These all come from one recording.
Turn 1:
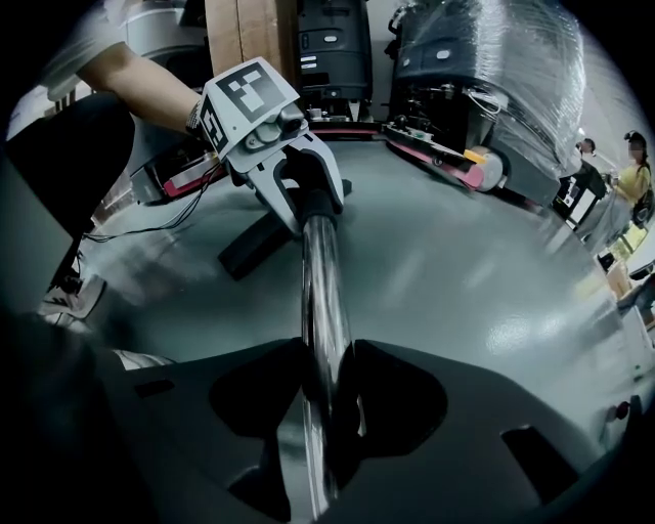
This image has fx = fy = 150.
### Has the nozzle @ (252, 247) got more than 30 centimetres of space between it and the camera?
No

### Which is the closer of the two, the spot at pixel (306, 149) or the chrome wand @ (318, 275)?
The chrome wand @ (318, 275)

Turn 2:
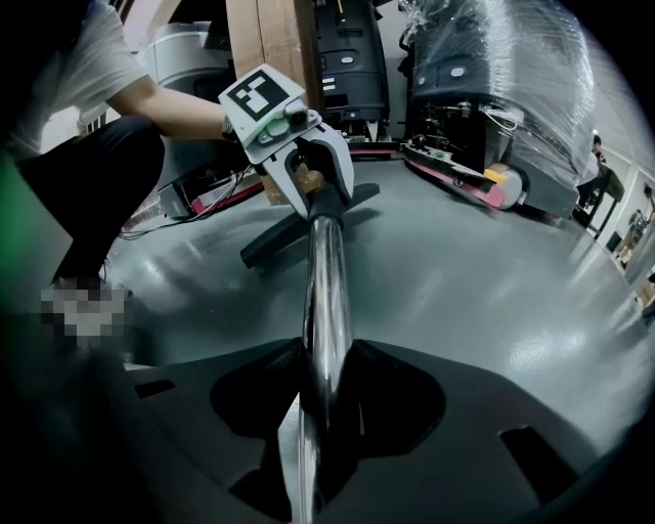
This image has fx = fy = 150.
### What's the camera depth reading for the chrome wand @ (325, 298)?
Roughly 10.7 centimetres

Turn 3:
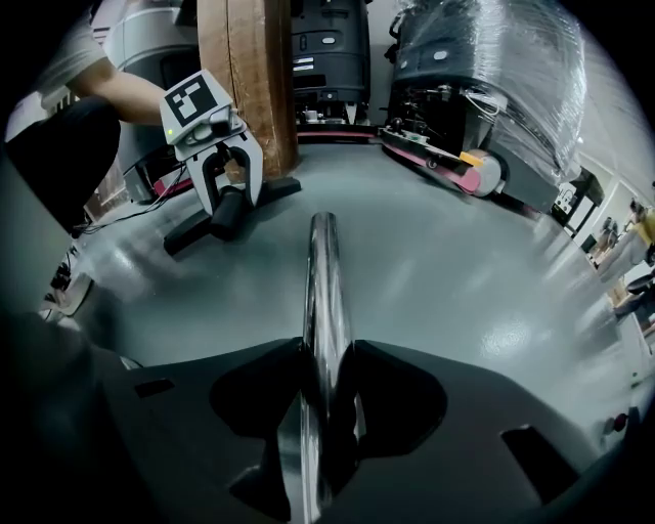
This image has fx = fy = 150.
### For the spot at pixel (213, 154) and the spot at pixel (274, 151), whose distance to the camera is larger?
The spot at pixel (274, 151)

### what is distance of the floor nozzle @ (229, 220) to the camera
Roughly 17.4 centimetres

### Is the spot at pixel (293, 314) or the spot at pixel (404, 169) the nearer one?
The spot at pixel (293, 314)

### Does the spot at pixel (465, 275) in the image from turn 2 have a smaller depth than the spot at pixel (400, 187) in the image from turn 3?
Yes

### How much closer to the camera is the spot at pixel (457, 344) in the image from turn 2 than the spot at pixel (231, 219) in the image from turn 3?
4.7 centimetres

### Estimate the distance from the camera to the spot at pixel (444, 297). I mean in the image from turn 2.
Roughly 17.1 centimetres

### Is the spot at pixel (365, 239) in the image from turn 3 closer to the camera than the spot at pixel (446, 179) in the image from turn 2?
Yes

